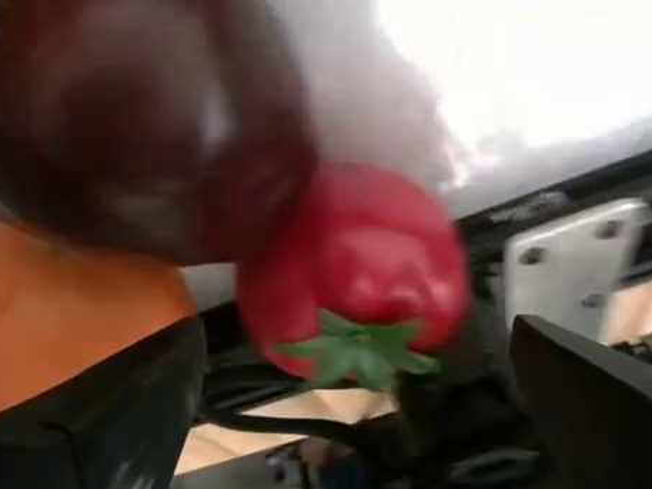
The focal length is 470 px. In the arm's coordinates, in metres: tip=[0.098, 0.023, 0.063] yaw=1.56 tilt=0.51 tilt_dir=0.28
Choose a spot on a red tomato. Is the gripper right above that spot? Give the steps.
Red tomato: at (353, 285)
Going straight down, the gripper lands at: (313, 154)
Gap right in the image ≈ 0.001 m
Gap up in the image ≈ 0.004 m
Image right, in the arm's axes = (cos(yaw), sin(yaw)) = (cos(1.56), sin(1.56)) = (0.011, 1.000)
Image up, in the arm's axes = (-sin(yaw), cos(yaw)) = (-1.000, 0.011)
Move = gap right · image right + gap up · image up = 0.001 · (0.011, 1.000) + 0.004 · (-1.000, 0.011) = (-0.004, 0.001) m
Goal = tip + move = (0.098, 0.023) + (-0.004, 0.001) = (0.094, 0.024) m
Length of the move = √((-0.004)² + 0.001²) = 0.004 m
Lined up (within 0.02 m)? 0.004 < 0.02, so yes
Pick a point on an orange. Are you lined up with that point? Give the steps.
Orange: at (40, 335)
Going straight down, the gripper lands at: (313, 154)
Gap right in the image ≈ -0.075 m
Gap up in the image ≈ -0.002 m
Image right, in the arm's axes = (cos(yaw), sin(yaw)) = (cos(1.56), sin(1.56)) = (0.011, 1.000)
Image up, in the arm's axes = (-sin(yaw), cos(yaw)) = (-1.000, 0.011)
Move = gap right · image right + gap up · image up = -0.075 · (0.011, 1.000) + (-0.002) · (-1.000, 0.011) = (0.001, -0.075) m
Goal = tip + move = (0.098, 0.023) + (0.001, -0.075) = (0.099, -0.052) m
Length of the move = √(0.001² + (-0.075)²) = 0.075 m
Lined up (within 0.02 m)? 0.075 ≥ 0.02, so no
